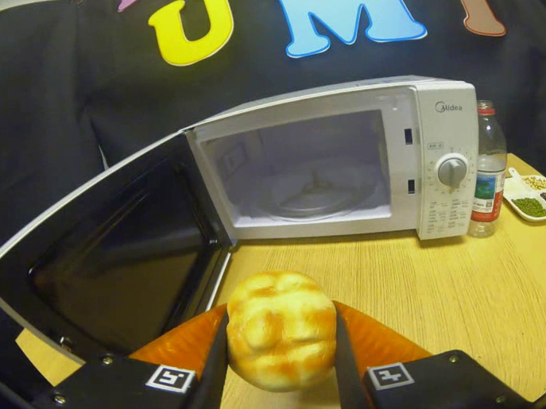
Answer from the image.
Between point (457,325) and point (389,139), the object deeper in the scene is point (389,139).
Between point (331,325) and point (344,357), the object deeper in the scene is point (331,325).
Between point (228,171) and point (90,214), the object deeper in the scene is point (228,171).
The camera's distance to point (292,315) comes out to 107 mm.
The distance from point (344,357) to point (389,139) is 281 mm.
